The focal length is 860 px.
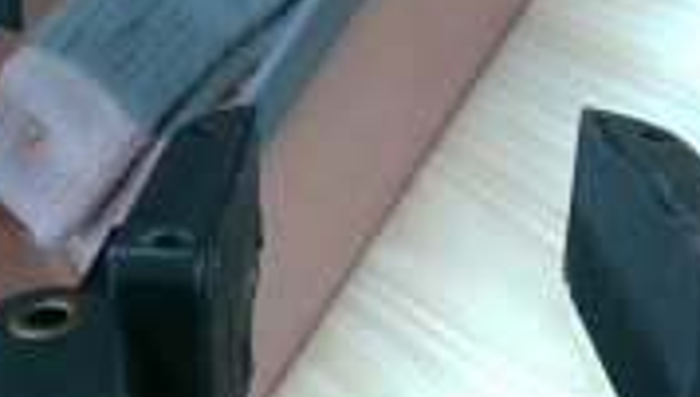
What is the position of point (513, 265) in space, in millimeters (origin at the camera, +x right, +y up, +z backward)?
(49, -20, -263)

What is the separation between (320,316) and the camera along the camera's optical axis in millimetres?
293

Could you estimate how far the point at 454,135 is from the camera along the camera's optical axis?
290 mm

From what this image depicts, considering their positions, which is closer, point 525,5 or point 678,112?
point 678,112

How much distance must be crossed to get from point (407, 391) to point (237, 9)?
130 millimetres

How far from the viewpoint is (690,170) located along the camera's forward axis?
0.08 meters

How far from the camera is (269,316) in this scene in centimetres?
27.1

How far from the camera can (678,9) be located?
0.26m

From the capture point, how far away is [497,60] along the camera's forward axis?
0.956ft

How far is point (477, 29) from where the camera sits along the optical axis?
277 millimetres

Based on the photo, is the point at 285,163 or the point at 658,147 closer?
the point at 658,147

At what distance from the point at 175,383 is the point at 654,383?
4.2 centimetres

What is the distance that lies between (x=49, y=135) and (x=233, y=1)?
0.247 feet

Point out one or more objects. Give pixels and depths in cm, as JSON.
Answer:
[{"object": "grey sock", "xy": [178, 41], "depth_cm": 27.1}, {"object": "bin", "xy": [399, 76], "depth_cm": 25.8}]

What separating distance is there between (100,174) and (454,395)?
0.416 ft

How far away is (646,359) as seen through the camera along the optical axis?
0.08 metres

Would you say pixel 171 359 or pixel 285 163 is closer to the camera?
pixel 171 359

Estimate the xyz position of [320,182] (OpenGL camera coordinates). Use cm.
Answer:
(-0.9, 0.5, -25.6)
